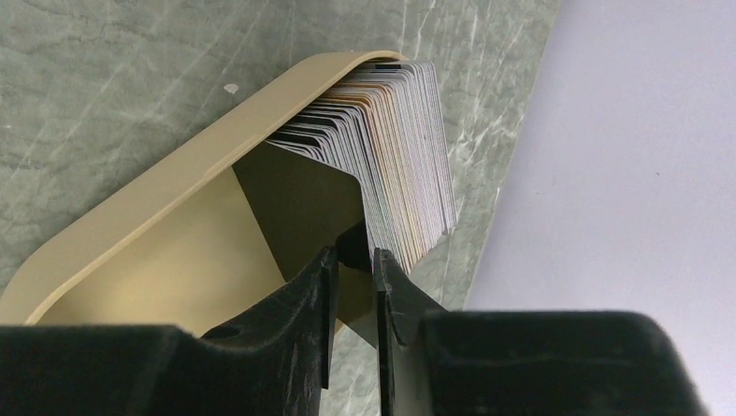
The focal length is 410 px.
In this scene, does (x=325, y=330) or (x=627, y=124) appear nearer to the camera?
(x=325, y=330)

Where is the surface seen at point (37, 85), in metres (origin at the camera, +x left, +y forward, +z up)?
(0.102, 0.125, 0.038)

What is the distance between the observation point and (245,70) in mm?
170

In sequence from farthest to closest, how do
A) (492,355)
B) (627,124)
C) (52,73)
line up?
1. (627,124)
2. (52,73)
3. (492,355)

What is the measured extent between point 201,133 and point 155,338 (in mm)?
138

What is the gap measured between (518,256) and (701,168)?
0.542 ft

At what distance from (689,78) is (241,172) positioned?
1.199 ft

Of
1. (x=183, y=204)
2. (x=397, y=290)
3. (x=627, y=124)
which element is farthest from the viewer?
(x=627, y=124)

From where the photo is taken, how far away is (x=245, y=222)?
183 millimetres

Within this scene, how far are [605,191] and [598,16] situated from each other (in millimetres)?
170

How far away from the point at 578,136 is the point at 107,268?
38.5cm

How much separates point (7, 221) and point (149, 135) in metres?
0.050

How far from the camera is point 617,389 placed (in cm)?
3.0

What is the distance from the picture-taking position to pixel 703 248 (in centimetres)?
30.7

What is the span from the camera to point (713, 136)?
0.312 metres

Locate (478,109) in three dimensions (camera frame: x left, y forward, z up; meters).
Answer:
(-0.083, 0.304, 0.074)

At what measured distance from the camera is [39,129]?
128 millimetres

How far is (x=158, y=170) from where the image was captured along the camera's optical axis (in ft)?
0.475

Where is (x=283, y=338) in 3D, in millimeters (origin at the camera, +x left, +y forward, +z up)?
(14, 66, -21)

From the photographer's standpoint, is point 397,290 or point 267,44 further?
point 267,44

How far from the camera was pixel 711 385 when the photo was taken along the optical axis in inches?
11.63

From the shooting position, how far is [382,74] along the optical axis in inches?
6.21
